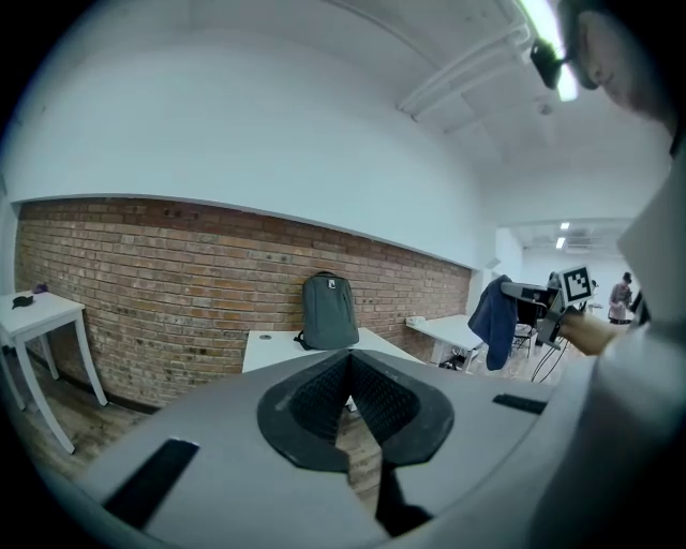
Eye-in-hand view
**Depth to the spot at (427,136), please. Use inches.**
That's 48.5in.

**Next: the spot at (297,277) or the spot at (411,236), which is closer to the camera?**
The spot at (297,277) is closer.

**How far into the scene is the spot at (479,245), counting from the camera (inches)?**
Maybe 72.0in.

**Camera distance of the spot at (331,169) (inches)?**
Approximately 33.2in.

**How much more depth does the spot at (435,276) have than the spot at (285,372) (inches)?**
About 59.5in.

